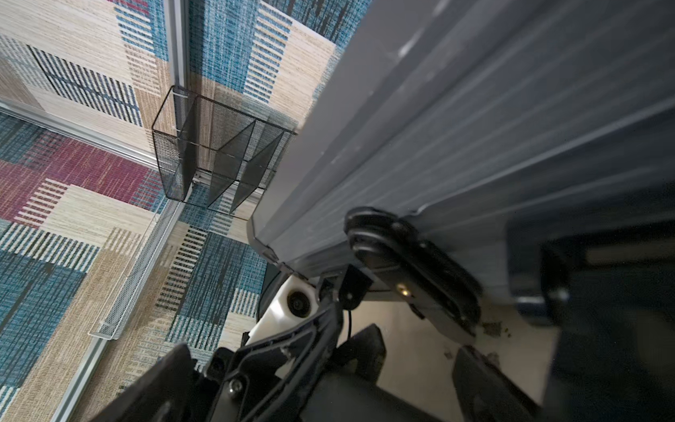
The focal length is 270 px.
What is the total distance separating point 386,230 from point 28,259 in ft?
3.356

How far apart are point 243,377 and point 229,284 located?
0.822 metres

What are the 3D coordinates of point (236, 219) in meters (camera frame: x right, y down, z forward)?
(-0.365, 0.029, 0.960)

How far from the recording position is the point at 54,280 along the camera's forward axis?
0.687m

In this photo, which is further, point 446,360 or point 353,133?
point 446,360

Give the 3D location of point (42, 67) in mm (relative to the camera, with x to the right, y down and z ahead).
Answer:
(-720, -324, 610)

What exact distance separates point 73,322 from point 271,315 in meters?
0.819

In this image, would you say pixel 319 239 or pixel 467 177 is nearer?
pixel 467 177

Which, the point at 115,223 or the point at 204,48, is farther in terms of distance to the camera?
the point at 115,223

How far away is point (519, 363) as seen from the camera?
15.9 cm

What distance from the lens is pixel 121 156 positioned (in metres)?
0.856

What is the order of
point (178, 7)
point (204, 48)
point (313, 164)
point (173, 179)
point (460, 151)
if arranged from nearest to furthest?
point (460, 151) → point (313, 164) → point (178, 7) → point (204, 48) → point (173, 179)

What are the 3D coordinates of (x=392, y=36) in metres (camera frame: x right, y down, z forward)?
(0.011, -0.032, 0.053)

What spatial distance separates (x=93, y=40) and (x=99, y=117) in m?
0.284

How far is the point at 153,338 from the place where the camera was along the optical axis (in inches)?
29.52

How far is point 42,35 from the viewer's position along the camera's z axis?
534 mm

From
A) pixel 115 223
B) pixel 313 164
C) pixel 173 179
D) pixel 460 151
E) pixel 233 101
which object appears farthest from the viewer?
pixel 115 223

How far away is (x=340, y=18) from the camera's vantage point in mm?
448

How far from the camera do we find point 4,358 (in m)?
0.605

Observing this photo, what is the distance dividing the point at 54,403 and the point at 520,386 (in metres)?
0.960

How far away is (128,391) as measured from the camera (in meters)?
0.068

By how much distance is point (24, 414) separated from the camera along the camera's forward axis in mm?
595

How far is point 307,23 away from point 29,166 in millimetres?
907
